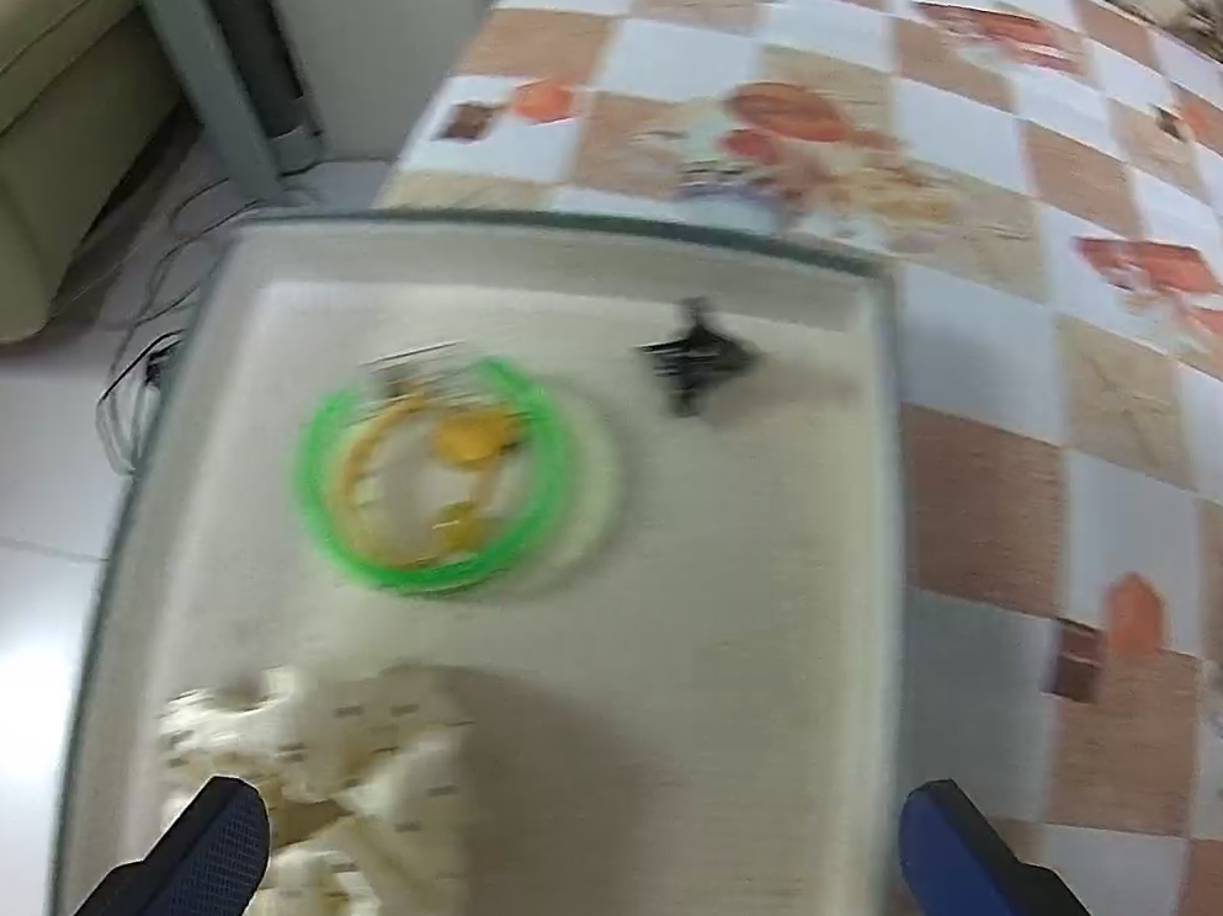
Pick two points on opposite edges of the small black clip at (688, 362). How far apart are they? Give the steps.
Physical span ~ 2.4 cm
Endpoints: (665, 386), (722, 329)
Span in the image = sqrt((722 - 665)**2 + (386 - 329)**2) = 81 px
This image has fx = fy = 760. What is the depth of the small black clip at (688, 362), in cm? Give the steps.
Depth = focal length * physical span / span in the image = 760 * 2.4 / 81 = 22.5 cm
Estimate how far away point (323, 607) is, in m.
0.213
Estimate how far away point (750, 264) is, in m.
0.222
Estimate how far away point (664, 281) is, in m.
0.236
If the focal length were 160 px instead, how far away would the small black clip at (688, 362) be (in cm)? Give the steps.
Depth = focal length * physical span / span in the image = 160 * 2.4 / 81 = 4.7 cm
